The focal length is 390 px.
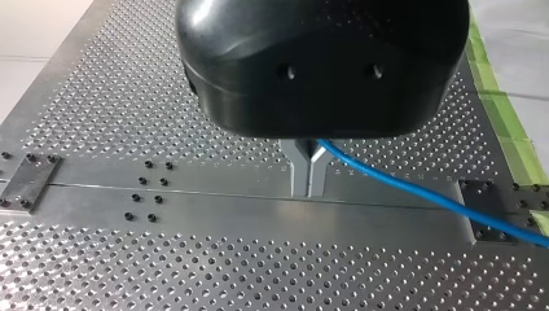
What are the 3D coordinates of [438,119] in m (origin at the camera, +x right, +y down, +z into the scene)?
(0.264, -0.079, 0.653)

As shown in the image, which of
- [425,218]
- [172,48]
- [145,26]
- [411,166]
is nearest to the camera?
[425,218]

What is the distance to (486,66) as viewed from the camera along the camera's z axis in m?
0.751

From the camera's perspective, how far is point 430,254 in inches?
19.44

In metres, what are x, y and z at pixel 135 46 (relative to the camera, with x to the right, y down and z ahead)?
(-0.282, -0.239, 0.775)

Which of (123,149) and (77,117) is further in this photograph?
(77,117)

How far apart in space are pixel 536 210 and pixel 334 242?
28.5cm

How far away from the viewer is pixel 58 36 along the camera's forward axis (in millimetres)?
815

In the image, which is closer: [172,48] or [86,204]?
[86,204]

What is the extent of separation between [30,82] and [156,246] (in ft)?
1.474

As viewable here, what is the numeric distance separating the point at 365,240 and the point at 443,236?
102 millimetres

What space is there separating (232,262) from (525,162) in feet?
1.508

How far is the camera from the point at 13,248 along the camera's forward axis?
485 mm

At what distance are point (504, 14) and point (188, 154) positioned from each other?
782mm

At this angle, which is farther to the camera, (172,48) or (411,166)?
(172,48)

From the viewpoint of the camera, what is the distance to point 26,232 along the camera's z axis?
19.66 inches

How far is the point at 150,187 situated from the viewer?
55.0 centimetres

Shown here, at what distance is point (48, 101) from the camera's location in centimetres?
66.3

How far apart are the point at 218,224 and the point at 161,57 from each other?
15.68 inches

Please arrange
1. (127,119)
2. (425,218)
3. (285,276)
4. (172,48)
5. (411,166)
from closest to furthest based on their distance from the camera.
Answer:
(285,276) → (425,218) → (411,166) → (127,119) → (172,48)

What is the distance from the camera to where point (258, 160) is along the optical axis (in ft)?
1.925

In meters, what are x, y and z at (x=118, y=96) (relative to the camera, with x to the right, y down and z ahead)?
(-0.274, -0.122, 0.675)

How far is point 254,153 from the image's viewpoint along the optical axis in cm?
59.6
